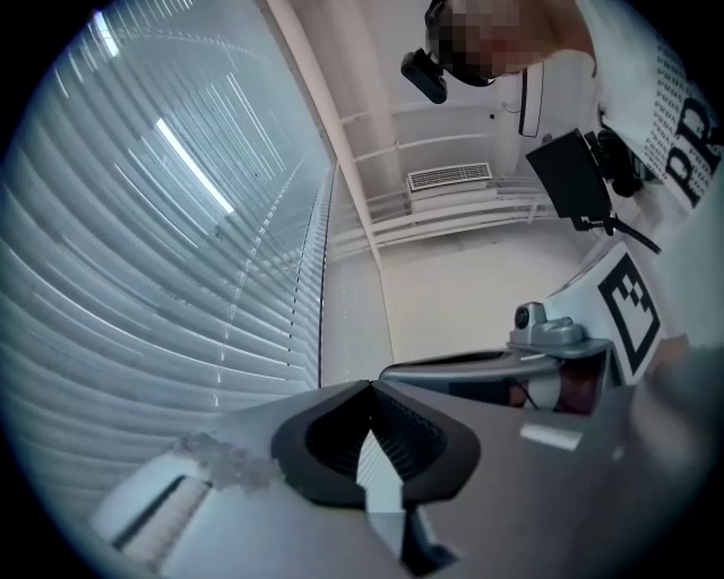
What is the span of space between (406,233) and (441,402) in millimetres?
2098

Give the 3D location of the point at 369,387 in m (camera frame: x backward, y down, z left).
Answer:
(-0.097, 0.059, -0.003)

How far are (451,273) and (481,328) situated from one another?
0.779 metres

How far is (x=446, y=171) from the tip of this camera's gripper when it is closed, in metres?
2.253

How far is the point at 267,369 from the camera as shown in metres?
0.223

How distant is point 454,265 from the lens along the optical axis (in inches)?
82.66

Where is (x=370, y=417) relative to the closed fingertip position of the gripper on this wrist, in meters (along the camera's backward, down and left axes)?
(0.014, 0.029, 0.004)

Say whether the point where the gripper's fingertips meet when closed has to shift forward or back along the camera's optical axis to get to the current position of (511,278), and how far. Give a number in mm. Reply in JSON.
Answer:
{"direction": "forward", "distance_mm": 1718}

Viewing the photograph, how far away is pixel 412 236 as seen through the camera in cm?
201.3

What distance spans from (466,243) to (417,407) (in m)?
2.698

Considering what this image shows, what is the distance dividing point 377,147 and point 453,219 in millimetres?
1281

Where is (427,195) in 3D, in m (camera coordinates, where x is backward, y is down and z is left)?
(-1.757, -1.119, -0.716)

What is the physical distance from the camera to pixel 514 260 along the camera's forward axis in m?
1.927

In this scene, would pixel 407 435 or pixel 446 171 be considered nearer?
pixel 407 435

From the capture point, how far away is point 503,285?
5.964 ft

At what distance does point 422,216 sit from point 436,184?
39.1 cm

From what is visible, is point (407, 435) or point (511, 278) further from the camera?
point (511, 278)

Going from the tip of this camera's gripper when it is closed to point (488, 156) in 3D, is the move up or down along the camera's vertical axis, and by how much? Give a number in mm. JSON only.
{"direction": "up", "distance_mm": 1918}

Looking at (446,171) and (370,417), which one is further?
(446,171)

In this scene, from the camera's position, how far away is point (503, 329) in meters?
1.595

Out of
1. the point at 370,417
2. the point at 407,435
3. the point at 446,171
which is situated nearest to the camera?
the point at 407,435

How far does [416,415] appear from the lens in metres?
0.065

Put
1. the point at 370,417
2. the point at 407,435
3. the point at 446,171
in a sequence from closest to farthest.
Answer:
the point at 407,435 → the point at 370,417 → the point at 446,171

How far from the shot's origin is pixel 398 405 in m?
0.075

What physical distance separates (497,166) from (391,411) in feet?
10.344

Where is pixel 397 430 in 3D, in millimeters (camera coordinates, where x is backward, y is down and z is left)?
(-74, 73, -17)

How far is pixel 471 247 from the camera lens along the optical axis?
2.179 metres
